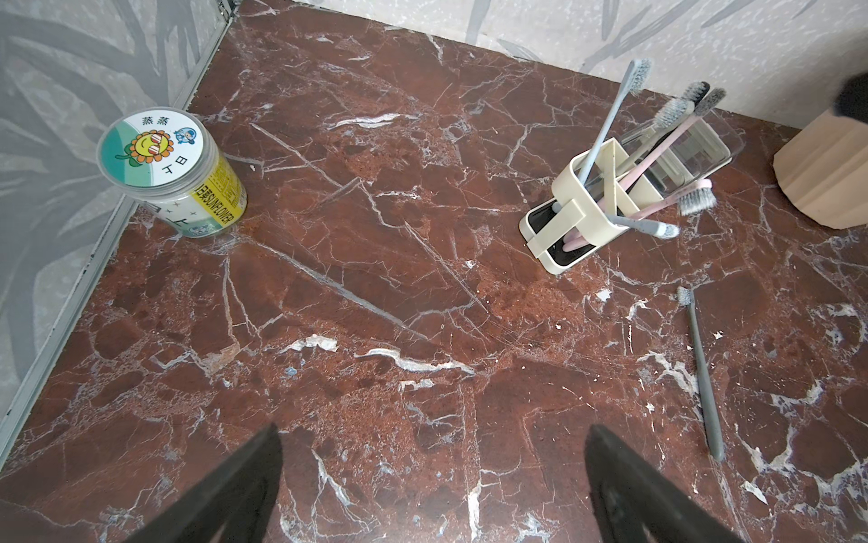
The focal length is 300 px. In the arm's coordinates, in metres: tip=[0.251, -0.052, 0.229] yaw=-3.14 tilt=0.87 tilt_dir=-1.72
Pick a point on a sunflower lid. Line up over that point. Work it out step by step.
Sunflower lid: at (152, 145)
Spot straight below the gripper: (392, 415)
Offset right in the picture ≈ -0.218 m
Offset up in the picture ≈ 0.199 m
Picture right, in the arm's axes = (cos(yaw), sin(yaw)) = (cos(-3.14), sin(-3.14)) = (-1.000, -0.002)
Picture up, in the arm's axes = (-sin(yaw), cos(yaw)) = (0.002, -1.000)
Move = offset right × picture right + offset up × picture up = -0.218 × (-1.000, -0.002) + 0.199 × (0.002, -1.000) = (0.218, -0.199) m
Target = tip + move = (0.251, -0.052) + (0.218, -0.199) = (0.469, -0.251) m
Distance to move = √(0.218² + (-0.199)²) = 0.295 m
Lined up before moving (within 0.02 m)? 0.295 ≥ 0.02, so no
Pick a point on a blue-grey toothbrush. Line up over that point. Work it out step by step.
Blue-grey toothbrush: at (685, 295)
Spot straight below the gripper: (392, 415)
Offset right in the picture ≈ 0.366 m
Offset up in the picture ≈ 0.130 m
Picture right, in the arm's axes = (cos(yaw), sin(yaw)) = (cos(-3.14), sin(-3.14)) = (-1.000, -0.002)
Picture up, in the arm's axes = (-sin(yaw), cos(yaw)) = (0.002, -1.000)
Move = offset right × picture right + offset up × picture up = 0.366 × (-1.000, -0.002) + 0.130 × (0.002, -1.000) = (-0.366, -0.131) m
Target = tip + move = (0.251, -0.052) + (-0.366, -0.131) = (-0.115, -0.183) m
Distance to move = √((-0.366)² + (-0.131)²) = 0.389 m
Lined up before moving (within 0.02 m)? 0.389 ≥ 0.02, so no
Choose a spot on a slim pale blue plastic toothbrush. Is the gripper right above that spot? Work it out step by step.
Slim pale blue plastic toothbrush: at (634, 74)
Spot straight below the gripper: (392, 415)
Offset right in the picture ≈ 0.174 m
Offset up in the picture ≈ 0.243 m
Picture right, in the arm's axes = (cos(yaw), sin(yaw)) = (cos(-3.14), sin(-3.14)) = (-1.000, -0.002)
Picture up, in the arm's axes = (-sin(yaw), cos(yaw)) = (0.002, -1.000)
Move = offset right × picture right + offset up × picture up = 0.174 × (-1.000, -0.002) + 0.243 × (0.002, -1.000) = (-0.174, -0.243) m
Target = tip + move = (0.251, -0.052) + (-0.174, -0.243) = (0.077, -0.295) m
Distance to move = √((-0.174)² + (-0.243)²) = 0.299 m
Lined up (within 0.02 m)? 0.299 ≥ 0.02, so no
